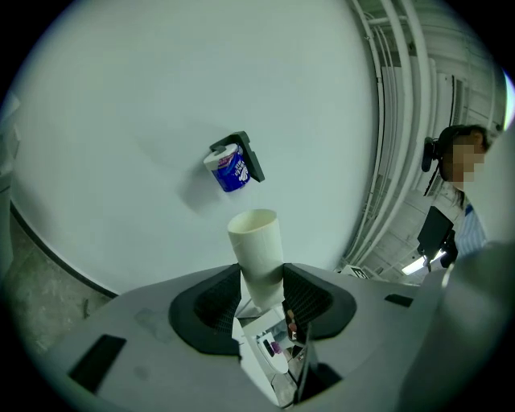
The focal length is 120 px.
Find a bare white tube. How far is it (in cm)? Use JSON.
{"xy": [257, 242], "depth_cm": 8.2}
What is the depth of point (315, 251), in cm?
130.5
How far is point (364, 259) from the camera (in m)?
2.185
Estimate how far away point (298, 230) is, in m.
0.851
